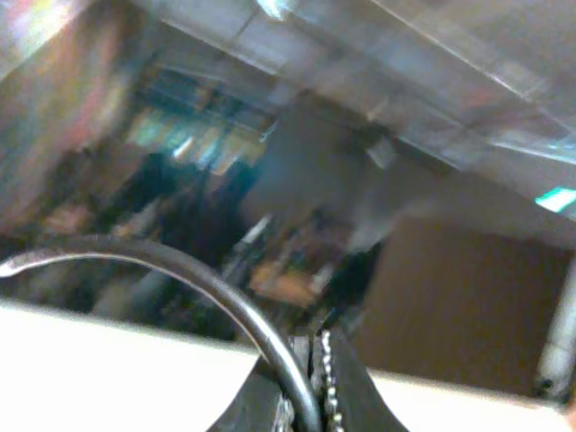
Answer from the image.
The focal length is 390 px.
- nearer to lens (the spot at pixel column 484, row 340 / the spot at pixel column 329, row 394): spot at pixel column 329, row 394
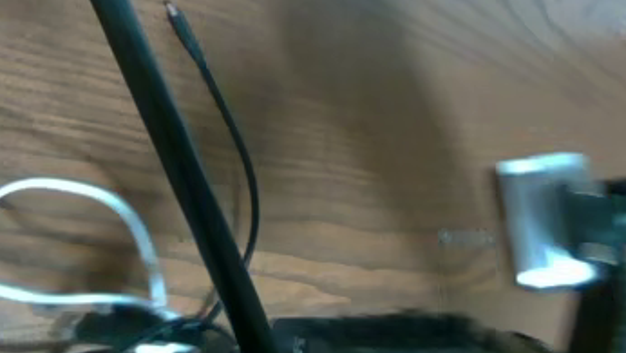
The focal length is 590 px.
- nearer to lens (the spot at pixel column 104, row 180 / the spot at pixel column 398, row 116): spot at pixel column 104, row 180
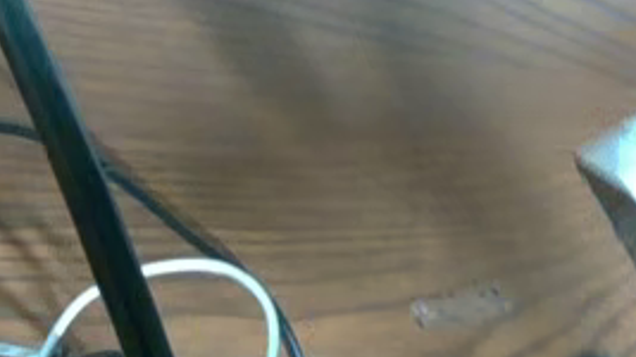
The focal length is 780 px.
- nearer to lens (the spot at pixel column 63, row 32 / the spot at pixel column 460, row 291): spot at pixel column 63, row 32
